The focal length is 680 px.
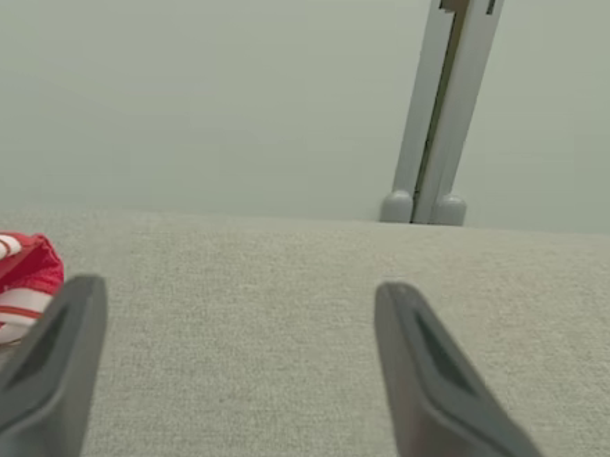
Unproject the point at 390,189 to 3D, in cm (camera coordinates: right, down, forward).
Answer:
(10.8, -5.0, 89.5)

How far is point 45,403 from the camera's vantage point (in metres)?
0.08

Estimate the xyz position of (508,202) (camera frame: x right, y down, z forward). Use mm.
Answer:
(263, -32, 926)

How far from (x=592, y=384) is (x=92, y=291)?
12.28 inches

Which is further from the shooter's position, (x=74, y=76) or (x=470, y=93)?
(x=470, y=93)

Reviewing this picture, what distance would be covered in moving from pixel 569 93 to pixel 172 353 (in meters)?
0.70

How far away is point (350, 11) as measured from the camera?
0.79 meters

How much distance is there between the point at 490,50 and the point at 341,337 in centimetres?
58.2

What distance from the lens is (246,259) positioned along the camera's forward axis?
41.8cm

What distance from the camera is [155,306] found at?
355 mm

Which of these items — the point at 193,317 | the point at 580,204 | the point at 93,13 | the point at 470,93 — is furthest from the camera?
the point at 580,204

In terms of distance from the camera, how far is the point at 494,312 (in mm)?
399

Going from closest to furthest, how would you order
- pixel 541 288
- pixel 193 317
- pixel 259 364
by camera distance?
pixel 259 364 < pixel 193 317 < pixel 541 288

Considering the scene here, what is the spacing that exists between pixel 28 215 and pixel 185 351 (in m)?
0.19

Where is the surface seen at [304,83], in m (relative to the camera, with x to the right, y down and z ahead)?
(-0.002, -0.171, 0.816)

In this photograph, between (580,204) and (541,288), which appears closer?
(541,288)

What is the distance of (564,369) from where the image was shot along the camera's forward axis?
0.36 m

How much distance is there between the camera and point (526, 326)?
0.39 metres

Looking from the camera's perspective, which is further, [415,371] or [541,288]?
[541,288]

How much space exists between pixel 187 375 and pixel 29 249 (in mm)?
92

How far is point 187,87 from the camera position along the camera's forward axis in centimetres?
79.4

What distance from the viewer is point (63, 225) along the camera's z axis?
17.24 inches

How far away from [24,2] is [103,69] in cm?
11.1
